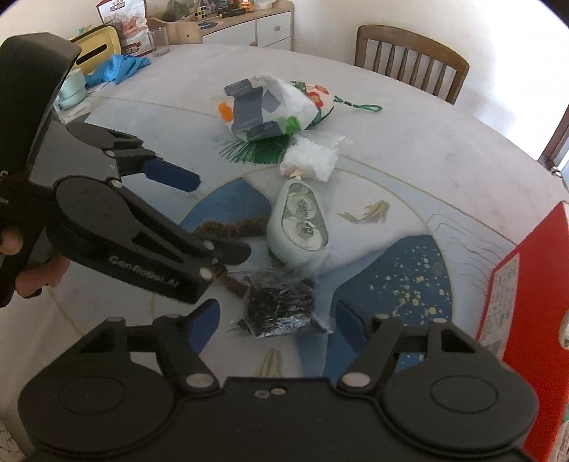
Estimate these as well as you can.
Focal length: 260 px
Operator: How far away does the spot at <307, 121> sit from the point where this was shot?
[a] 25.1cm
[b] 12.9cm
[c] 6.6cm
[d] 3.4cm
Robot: a
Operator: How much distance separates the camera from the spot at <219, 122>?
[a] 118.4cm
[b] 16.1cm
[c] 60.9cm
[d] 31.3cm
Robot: d
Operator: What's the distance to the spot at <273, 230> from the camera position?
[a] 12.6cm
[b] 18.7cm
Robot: b
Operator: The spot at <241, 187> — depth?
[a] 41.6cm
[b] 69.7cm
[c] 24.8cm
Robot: c
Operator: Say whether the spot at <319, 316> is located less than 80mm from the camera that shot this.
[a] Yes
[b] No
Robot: b
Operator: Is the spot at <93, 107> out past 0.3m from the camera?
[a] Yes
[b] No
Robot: a
